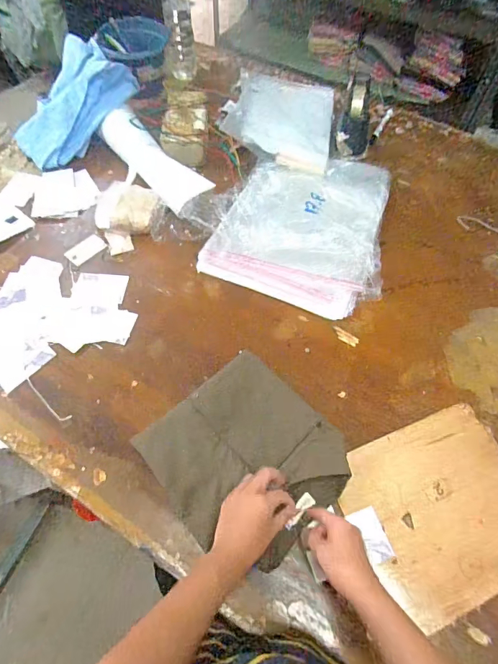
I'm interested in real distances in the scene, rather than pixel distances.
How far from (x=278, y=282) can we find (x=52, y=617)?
112.5 centimetres

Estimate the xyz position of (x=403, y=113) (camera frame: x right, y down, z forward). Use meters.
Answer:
(0.397, -0.562, 1.032)

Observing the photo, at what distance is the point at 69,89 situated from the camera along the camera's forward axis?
94.0 centimetres

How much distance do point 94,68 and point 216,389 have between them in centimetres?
79.4

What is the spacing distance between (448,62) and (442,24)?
142 millimetres

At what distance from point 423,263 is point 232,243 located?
1.313ft

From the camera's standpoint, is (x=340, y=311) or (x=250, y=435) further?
(x=340, y=311)

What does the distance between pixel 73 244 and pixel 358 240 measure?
0.601 m

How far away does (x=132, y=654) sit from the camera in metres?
0.364

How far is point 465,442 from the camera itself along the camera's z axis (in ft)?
2.139

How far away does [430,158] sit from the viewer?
0.954 meters

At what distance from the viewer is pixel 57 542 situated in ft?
3.898

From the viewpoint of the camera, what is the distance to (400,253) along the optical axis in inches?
33.41

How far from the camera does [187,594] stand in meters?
0.430

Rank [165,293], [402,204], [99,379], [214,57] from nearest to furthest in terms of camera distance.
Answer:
[99,379] < [165,293] < [402,204] < [214,57]

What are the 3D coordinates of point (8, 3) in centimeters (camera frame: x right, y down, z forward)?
(-123.2, -167.8, 205.3)

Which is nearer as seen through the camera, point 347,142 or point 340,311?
point 340,311

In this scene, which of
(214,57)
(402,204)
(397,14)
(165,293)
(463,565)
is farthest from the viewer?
(397,14)

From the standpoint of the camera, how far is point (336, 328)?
2.500 feet

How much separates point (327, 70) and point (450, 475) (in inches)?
81.79

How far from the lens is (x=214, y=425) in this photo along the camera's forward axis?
64.7 centimetres

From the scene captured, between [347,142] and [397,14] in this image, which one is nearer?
[347,142]

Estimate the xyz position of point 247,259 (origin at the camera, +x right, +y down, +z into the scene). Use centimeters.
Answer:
(-0.4, -15.1, 83.6)
